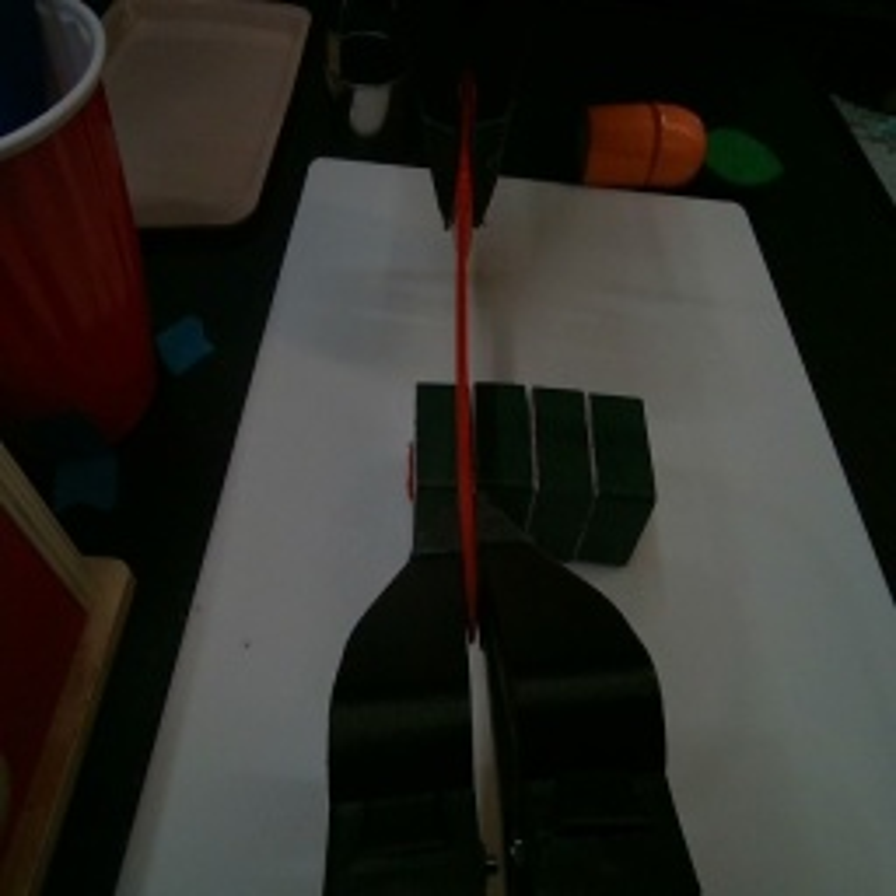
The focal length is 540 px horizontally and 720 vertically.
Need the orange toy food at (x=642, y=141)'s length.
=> The longest visible dimension of the orange toy food at (x=642, y=141) is 77 millimetres.
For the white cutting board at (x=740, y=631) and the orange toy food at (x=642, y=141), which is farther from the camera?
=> Comparing the orange toy food at (x=642, y=141) and the white cutting board at (x=740, y=631), the more distant object is the orange toy food.
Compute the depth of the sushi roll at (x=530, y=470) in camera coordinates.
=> In this image, the depth of the sushi roll at (x=530, y=470) is roughly 180 millimetres.
